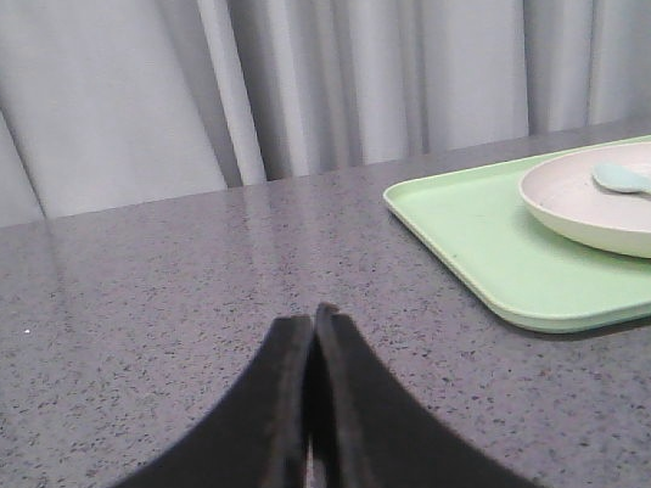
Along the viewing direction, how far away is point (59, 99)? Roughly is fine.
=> 59 centimeters
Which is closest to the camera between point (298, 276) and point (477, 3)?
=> point (298, 276)
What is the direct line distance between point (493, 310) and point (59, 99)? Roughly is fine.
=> 48 centimeters
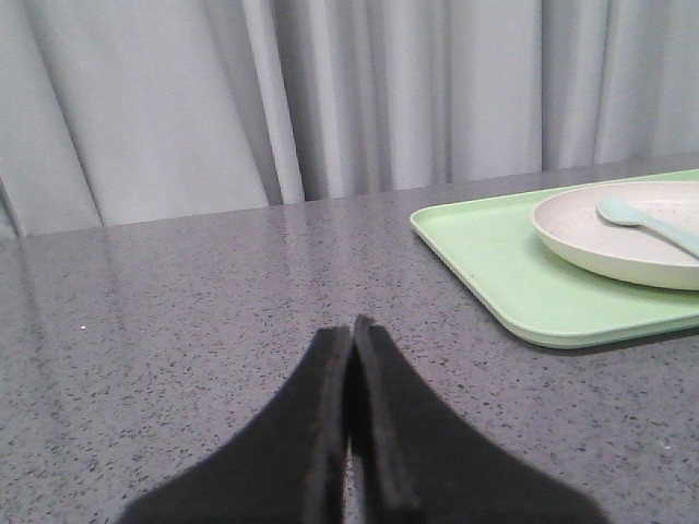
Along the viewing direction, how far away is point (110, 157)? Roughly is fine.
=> 61 centimeters
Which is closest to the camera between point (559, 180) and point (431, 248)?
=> point (431, 248)
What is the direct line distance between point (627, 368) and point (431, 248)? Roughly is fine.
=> 19 centimeters
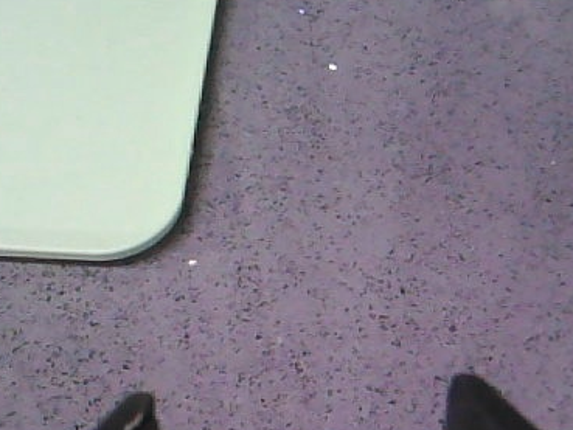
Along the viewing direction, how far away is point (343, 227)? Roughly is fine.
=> 36 centimeters
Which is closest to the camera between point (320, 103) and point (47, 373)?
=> point (47, 373)
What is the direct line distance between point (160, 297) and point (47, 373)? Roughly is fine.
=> 6 centimeters
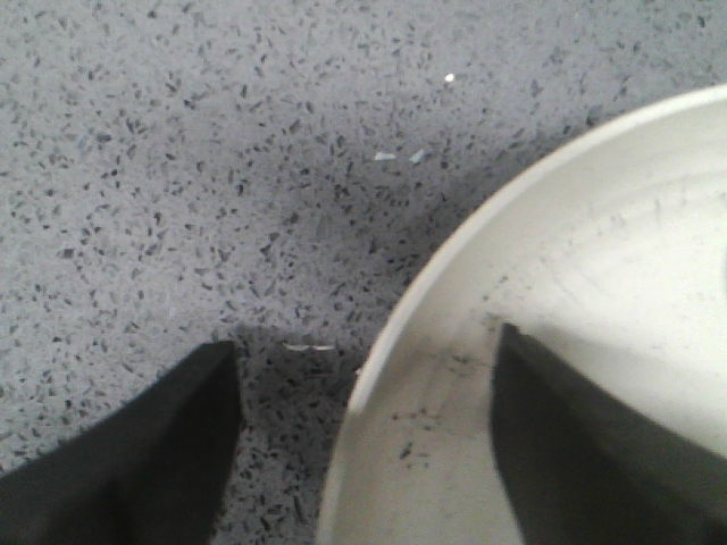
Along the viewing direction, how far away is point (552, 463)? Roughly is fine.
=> 9 centimeters
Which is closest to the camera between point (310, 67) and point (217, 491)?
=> point (217, 491)
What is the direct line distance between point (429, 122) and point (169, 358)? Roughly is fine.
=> 9 centimeters
